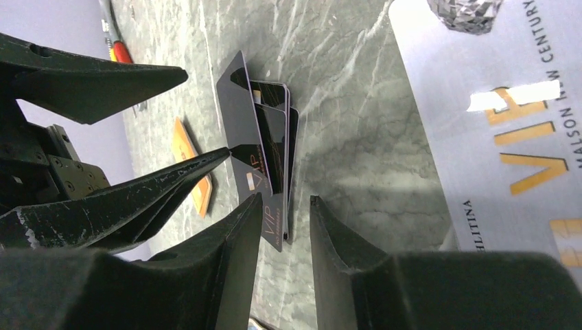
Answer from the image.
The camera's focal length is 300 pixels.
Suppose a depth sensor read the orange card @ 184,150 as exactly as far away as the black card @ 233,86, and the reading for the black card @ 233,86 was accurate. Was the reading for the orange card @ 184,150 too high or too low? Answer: too low
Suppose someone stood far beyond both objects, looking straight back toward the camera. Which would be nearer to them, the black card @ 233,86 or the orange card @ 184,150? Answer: the orange card
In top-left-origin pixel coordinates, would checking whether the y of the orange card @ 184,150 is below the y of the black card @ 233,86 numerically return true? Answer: no
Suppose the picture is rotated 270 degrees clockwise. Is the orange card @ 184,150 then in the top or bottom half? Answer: bottom
